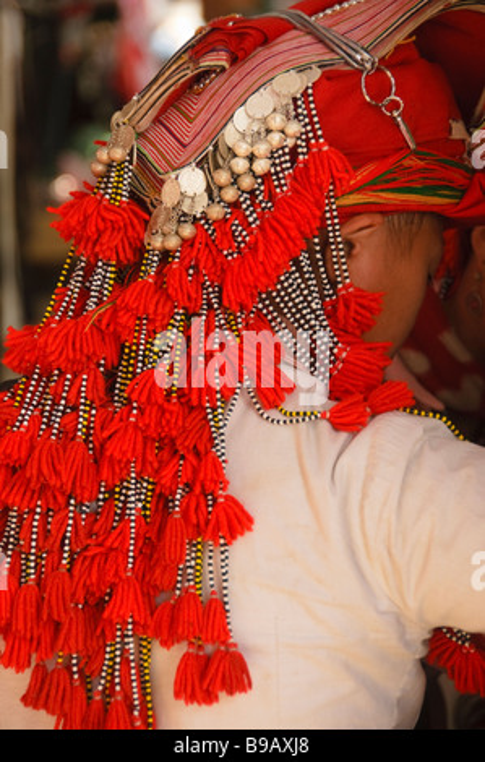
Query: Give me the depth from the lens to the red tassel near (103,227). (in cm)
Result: 98.6 cm
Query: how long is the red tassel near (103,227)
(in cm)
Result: 7.5 cm
